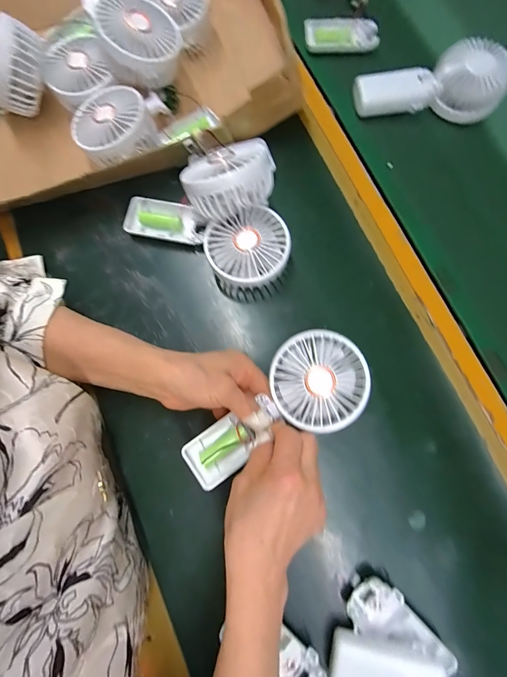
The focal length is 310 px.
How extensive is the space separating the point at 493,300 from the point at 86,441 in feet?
1.814

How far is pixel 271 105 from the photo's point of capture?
1.115 feet

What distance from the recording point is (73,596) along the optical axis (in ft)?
0.639

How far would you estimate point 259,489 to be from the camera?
227 mm

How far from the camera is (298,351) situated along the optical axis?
0.279 metres

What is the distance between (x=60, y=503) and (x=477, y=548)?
1.191 ft

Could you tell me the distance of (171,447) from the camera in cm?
32.6

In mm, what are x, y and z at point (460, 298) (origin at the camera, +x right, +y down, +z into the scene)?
(322, -62, 486)

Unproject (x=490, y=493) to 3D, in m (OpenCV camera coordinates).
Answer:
(0.226, 0.148, 0.296)

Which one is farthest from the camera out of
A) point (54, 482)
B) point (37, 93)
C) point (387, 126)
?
point (387, 126)

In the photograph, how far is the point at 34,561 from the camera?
188 mm

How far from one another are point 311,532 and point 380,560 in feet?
0.428

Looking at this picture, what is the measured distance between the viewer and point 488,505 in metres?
0.294

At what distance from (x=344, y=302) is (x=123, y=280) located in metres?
0.253

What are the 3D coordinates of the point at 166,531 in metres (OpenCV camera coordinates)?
(-0.086, 0.191, 0.310)

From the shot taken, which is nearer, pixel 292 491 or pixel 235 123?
pixel 292 491

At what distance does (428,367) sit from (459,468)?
0.101m

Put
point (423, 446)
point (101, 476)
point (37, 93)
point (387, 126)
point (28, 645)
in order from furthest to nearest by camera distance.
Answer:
point (387, 126) → point (37, 93) → point (423, 446) → point (101, 476) → point (28, 645)

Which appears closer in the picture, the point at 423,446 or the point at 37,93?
the point at 423,446

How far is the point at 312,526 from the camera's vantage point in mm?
237

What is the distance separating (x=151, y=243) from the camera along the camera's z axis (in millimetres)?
375

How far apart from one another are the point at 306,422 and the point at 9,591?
217mm

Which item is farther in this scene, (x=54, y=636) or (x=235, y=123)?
(x=235, y=123)
